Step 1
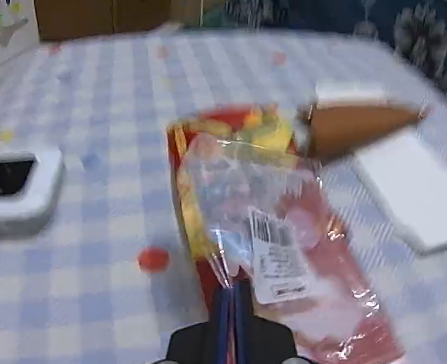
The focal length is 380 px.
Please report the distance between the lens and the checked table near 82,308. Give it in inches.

That's 6 inches.

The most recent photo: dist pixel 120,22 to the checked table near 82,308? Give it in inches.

About 54 inches apart.

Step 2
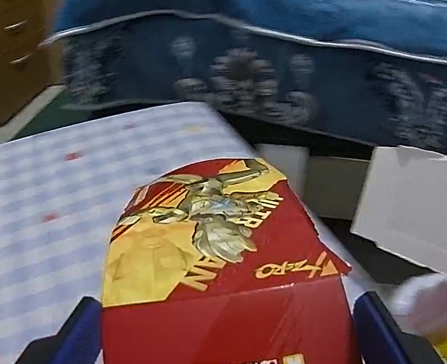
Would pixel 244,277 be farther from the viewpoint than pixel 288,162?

no

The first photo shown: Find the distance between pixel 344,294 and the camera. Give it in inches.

Roughly 6 inches from the viewpoint.

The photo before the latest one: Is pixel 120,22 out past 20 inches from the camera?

yes

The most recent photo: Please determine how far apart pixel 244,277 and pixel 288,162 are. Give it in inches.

Estimated: 22 inches.

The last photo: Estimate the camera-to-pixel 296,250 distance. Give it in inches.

It's about 5 inches away.

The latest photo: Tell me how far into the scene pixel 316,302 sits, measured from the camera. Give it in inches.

Somewhere near 4 inches.

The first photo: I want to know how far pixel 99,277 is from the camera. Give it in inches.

The camera is 7 inches from pixel 99,277.

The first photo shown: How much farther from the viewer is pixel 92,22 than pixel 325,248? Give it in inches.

It's 45 inches farther away.

